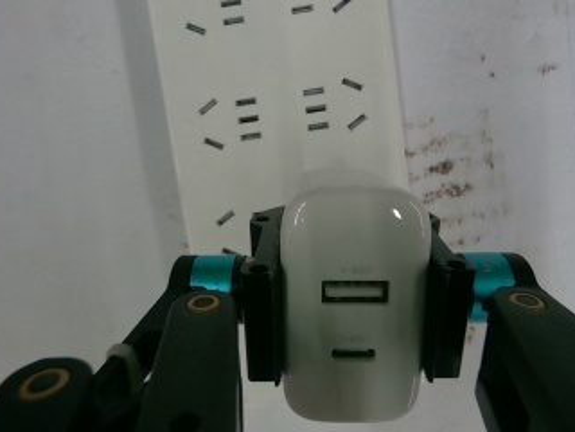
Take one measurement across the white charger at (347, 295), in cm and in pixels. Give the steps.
True size ≈ 2.9 cm
Edge pixels: (286, 295), (423, 295)
Size in pixels = 423 - 286 = 137 px
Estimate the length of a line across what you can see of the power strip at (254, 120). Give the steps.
True size ≈ 8.5 cm
Edge pixels: (170, 130), (397, 104)
Size in pixels = √((397 - 170)² + (130 - 104)²) = 228 px
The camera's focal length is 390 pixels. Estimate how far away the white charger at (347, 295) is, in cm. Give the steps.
Distance = focal length × true size / size in pixels = 390 × 2.9 / 137 = 8.3 cm
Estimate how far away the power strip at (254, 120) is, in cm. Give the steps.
Distance = focal length × true size / size in pixels = 390 × 8.5 / 228 = 14.5 cm
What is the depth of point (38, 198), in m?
0.181
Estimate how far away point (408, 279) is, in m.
0.083
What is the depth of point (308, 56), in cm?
14.2
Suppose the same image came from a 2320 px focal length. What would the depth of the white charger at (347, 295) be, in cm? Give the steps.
Distance = focal length × true size / size in pixels = 2320 × 2.9 / 137 = 49.1 cm
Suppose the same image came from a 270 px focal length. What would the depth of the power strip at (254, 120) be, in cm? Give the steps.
Distance = focal length × true size / size in pixels = 270 × 8.5 / 228 = 10.1 cm
